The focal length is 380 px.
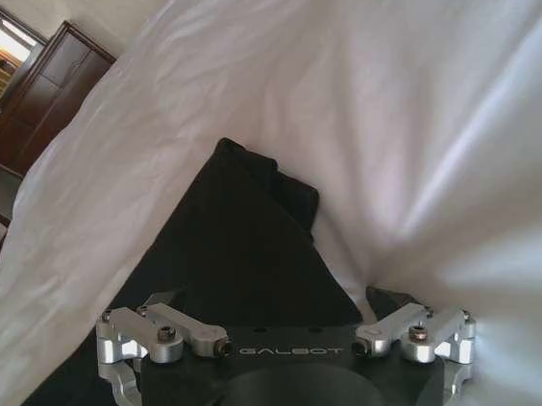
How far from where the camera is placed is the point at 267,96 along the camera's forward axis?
1.098 feet

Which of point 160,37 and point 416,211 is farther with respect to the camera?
point 160,37

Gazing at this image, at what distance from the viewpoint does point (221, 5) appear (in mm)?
608

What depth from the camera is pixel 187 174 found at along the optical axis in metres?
0.40

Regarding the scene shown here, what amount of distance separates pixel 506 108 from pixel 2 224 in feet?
10.27

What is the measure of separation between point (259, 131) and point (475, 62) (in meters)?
0.17

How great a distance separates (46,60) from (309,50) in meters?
2.85

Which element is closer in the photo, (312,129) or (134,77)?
(312,129)

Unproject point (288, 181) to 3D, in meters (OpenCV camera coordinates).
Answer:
(0.011, -0.014, 0.248)

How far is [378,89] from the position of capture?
0.23 m

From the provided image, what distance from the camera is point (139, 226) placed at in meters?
0.42

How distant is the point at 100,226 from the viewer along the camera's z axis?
48.6 centimetres

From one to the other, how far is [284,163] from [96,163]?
51.3 cm

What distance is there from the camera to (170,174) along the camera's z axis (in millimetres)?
428

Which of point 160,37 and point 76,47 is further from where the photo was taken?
point 76,47

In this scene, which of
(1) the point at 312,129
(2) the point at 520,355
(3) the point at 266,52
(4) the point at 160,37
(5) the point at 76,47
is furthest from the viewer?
(5) the point at 76,47

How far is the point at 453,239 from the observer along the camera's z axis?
15.8cm

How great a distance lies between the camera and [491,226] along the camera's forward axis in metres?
0.15

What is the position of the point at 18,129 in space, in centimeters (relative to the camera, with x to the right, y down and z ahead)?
(-180.0, -52.8, 262.3)

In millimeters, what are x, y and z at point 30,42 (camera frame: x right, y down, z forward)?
(-1820, -1215, 2790)

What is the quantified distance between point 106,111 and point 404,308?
34.34 inches

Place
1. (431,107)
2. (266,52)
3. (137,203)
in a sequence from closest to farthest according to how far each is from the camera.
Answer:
(431,107)
(266,52)
(137,203)

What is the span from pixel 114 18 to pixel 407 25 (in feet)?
10.96
